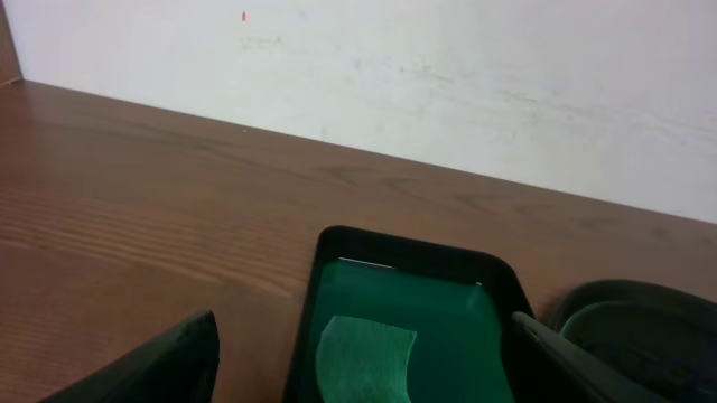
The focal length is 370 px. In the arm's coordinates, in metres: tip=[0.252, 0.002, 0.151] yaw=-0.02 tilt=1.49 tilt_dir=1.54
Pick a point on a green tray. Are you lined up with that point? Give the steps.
Green tray: at (443, 325)
Spot straight below the gripper: below the image
Error right in the image ≈ 0.109 m
Error up in the image ≈ 0.154 m
Image right, in the arm's axes = (cos(yaw), sin(yaw)) = (cos(-0.02), sin(-0.02)) = (1.000, -0.020)
Image up, in the arm's axes = (-sin(yaw), cos(yaw)) = (0.020, 1.000)
Move = error right · image right + error up · image up = 0.109 · (1.000, -0.020) + 0.154 · (0.020, 1.000) = (0.112, 0.152) m
Target = tip + move = (0.252, 0.002) + (0.112, 0.152) = (0.364, 0.154) m
Length of the move = √(0.112² + 0.152²) = 0.189 m
Lined up (within 0.02 m)? 0.189 ≥ 0.02, so no
